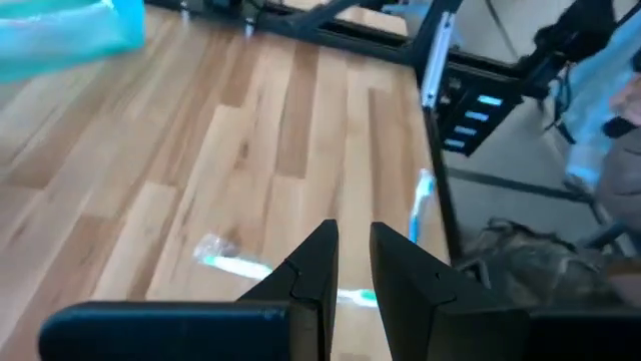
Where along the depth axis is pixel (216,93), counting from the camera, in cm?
46.2 cm.
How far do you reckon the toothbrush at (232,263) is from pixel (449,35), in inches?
19.3 in.
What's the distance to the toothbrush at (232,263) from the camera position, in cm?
32.7 cm.
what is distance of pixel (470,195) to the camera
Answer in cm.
165.3 cm.
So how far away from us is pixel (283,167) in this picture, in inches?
16.3 in.
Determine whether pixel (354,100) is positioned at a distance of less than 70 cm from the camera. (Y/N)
Y.
